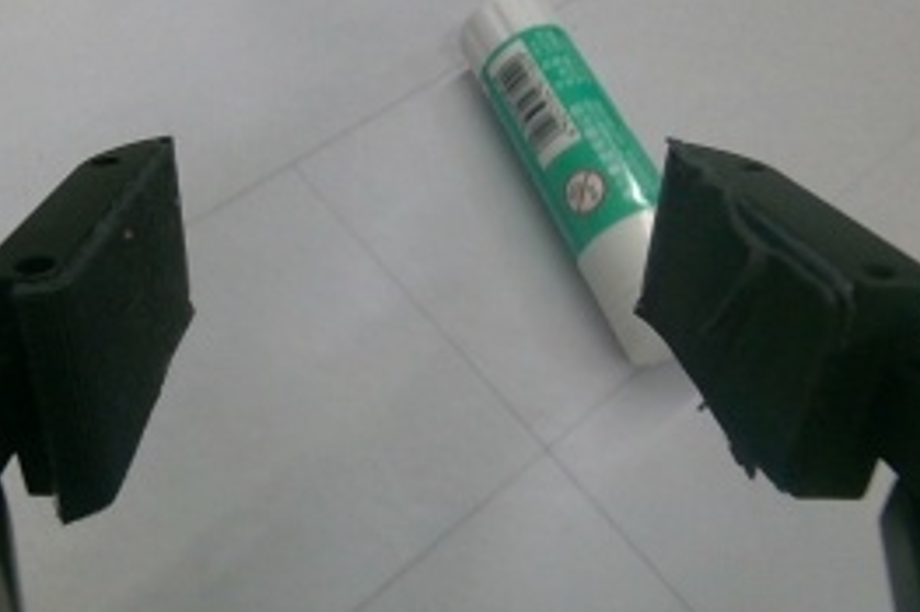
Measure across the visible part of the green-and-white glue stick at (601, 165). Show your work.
Actual span ≈ 2.3 cm
Edges: (544, 197), (639, 145)
Apparent span = √((639 - 544)² + (197 - 145)²) = 108 px
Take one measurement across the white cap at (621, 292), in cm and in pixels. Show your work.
Actual span ≈ 2.9 cm
Edges: (614, 229), (630, 361)
Apparent span = √((630 - 614)² + (361 - 229)²) = 133 px
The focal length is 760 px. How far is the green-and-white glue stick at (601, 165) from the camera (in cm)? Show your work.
Distance = focal length · actual span / apparent span = 760 · 2.3 / 108 = 16.2 cm
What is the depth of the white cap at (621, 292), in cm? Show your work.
Distance = focal length · actual span / apparent span = 760 · 2.9 / 133 = 16.6 cm
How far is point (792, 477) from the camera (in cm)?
8.4
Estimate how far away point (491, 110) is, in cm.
20.4
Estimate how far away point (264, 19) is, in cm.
21.9
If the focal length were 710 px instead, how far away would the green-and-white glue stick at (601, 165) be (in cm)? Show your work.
Distance = focal length · actual span / apparent span = 710 · 2.3 / 108 = 15.1 cm
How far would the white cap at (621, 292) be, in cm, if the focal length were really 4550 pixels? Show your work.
Distance = focal length · actual span / apparent span = 4550 · 2.9 / 133 = 99.2 cm
